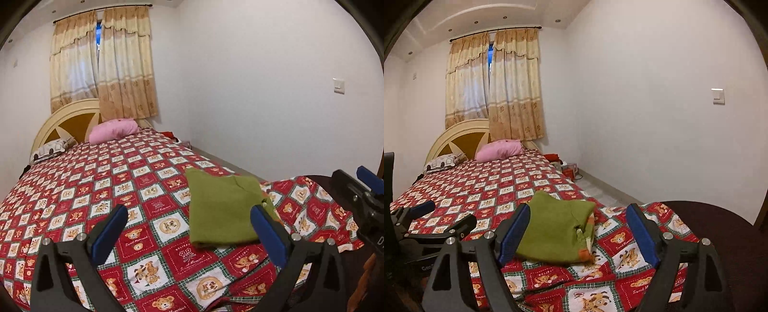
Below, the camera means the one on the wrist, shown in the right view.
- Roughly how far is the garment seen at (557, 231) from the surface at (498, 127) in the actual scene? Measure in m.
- 1.77 m
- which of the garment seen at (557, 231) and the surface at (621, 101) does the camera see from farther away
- the surface at (621, 101)
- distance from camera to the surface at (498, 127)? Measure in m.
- 1.67 m
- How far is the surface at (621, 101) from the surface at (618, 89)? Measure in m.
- 0.12 m
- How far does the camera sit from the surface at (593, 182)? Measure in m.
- 2.04 m
